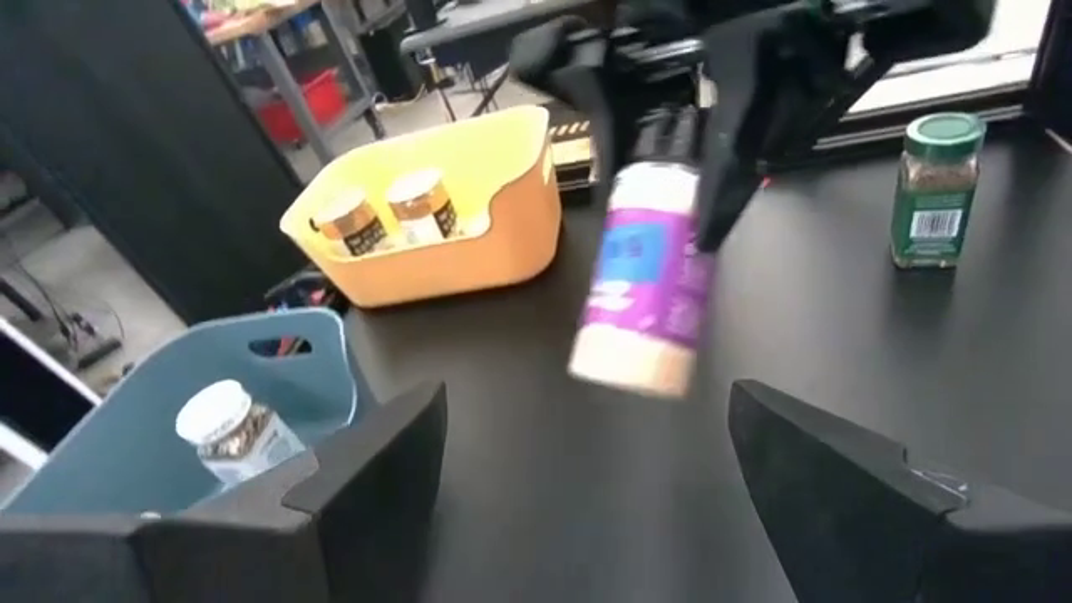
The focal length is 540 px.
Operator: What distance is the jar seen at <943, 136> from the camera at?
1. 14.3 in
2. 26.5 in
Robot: 1
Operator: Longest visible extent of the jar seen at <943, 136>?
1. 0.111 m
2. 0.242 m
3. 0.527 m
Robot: 1
